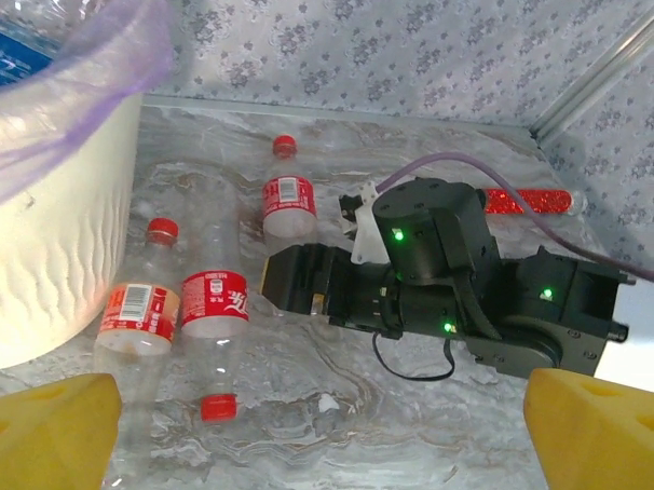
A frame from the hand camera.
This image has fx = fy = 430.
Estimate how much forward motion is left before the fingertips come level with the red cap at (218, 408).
Something like 18.7 cm.
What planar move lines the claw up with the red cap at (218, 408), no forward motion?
Needs 8.4 cm to the left and 21.1 cm down to point at the red cap at (218, 408).
